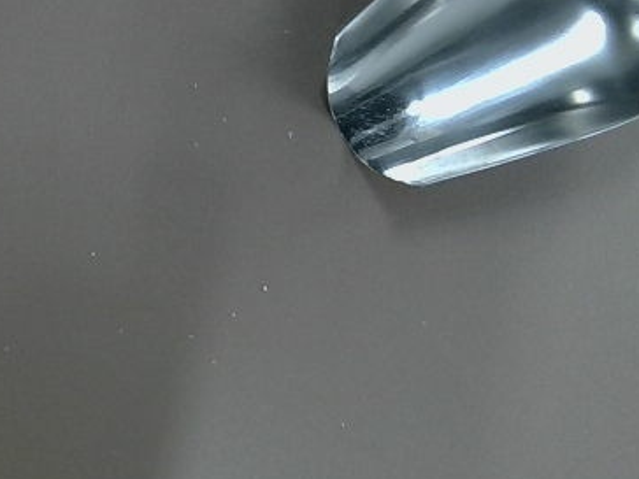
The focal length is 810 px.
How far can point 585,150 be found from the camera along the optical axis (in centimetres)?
33.9

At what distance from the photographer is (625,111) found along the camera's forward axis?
317 mm

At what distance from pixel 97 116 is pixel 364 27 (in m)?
0.114

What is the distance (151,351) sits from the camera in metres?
0.325

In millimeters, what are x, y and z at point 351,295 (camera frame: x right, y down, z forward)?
(13, 22, 331)

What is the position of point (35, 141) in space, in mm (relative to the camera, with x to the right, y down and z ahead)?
(-115, -40, 320)

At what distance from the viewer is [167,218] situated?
0.325 metres

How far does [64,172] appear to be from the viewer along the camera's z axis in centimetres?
32.1

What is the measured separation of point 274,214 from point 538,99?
4.46 inches

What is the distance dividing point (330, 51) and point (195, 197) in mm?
82

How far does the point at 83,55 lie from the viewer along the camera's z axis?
1.055 feet

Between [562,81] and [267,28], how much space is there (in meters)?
0.119

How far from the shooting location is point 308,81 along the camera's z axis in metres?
0.329

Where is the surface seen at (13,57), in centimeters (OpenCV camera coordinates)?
(-12.5, -7.4, 31.9)

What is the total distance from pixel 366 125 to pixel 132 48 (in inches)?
3.95

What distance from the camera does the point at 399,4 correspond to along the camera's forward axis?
1.057 ft

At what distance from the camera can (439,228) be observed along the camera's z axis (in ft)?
1.096

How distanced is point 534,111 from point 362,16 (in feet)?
0.254
